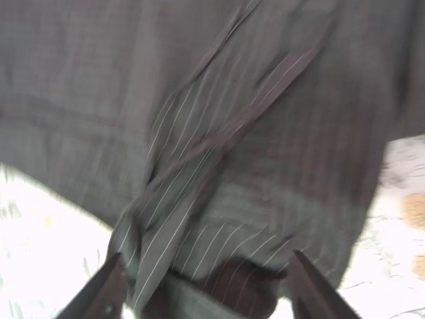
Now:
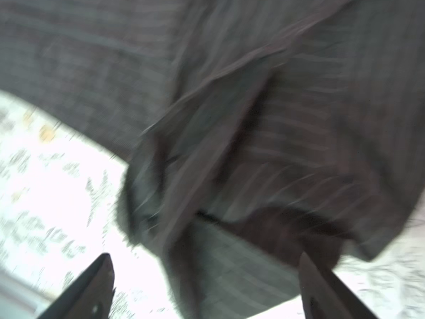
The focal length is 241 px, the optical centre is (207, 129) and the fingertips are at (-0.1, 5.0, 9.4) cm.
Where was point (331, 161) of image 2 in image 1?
[275, 220]
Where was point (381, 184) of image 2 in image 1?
[317, 239]
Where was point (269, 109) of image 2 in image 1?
[225, 179]
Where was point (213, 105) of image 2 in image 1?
[181, 180]
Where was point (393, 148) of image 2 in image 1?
[323, 209]
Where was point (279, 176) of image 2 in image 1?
[236, 234]
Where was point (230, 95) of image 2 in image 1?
[193, 172]
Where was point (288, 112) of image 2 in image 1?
[240, 181]
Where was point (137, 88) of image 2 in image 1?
[124, 166]
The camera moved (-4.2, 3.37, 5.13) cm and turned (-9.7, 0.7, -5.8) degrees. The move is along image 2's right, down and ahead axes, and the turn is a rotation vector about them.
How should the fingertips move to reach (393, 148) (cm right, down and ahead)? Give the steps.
In image 1: (323, 209)
Lens distortion: small
Without the rotation = (323, 209) rotated by (9.7, -0.7, 5.8) degrees = (308, 176)
Parallax in x = 308 − 393 = -85 px
Pixels from centre = 308 − 207 = 101 px
Depth = (focal length × move right − pixels from centre × move ahead) / parallax = (241 × (-4.2) − 101 × 5.13) / (-85) = (-1012.2 − 518.13) / (-85) = -1530.33 / (-85) = 18.0 cm
Right of the camera = (x − centre x) × depth / focal length = (393 − 207) × 18.0 / 241 = 13.9 cm
Down from the camera = (y − centre y) × depth / focal length = (148 − 129) × 18.0 / 241 = 1.4 cm
From the fingertips = (right, down, depth) − fingertips = (13.9, 1.4, 18.0) − (-0.1, 5.0, 9.4) = (14.0, -3.6, 8.6) cm
Would closing now pinch that exact spot? no
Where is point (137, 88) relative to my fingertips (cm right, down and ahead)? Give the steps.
In image 1: (124, 166)
Lens distortion: small, but non-square pixels can throw off triangulation
Estimated depth ≈ 21.4 cm
Right of the camera ≈ -6.2 cm
Down from the camera ≈ -3.4 cm
From the fingertips = (right, down, depth) − fingertips = (-6.2, -3.4, 21.4) − (-0.1, 5.0, 9.4) = (-6.1, -8.4, 12.0) cm
Would closing now pinch that exact spot? no
